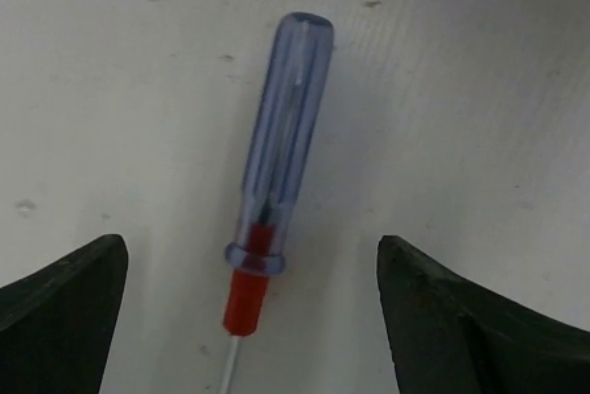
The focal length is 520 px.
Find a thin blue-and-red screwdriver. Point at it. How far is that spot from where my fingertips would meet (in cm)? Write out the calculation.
Where the fingertips would meet: pixel (248, 246), depth ≈ 14.9 cm
Thin blue-and-red screwdriver: pixel (301, 49), depth ≈ 15.2 cm
Forward = object depth - fingertip depth = 15.2 - 14.9 = 0.3 cm
Right of the fingertips ≈ 1.5 cm
Down from the fingertips ≈ -5.8 cm
Straight-line distance = √(forward² + right² + down²) = √(0.3² + 1.5² + (-5.8)²) = 6.0 cm
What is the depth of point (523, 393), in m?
0.063
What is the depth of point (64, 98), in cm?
17.4
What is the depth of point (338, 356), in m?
0.181
